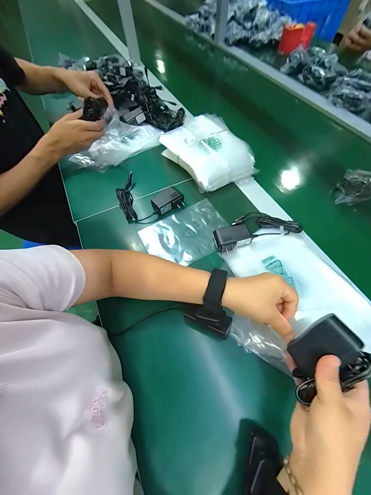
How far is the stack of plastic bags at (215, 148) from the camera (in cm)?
50.6
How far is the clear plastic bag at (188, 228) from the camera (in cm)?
42.9
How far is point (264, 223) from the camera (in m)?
0.399
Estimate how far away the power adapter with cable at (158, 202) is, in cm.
48.0
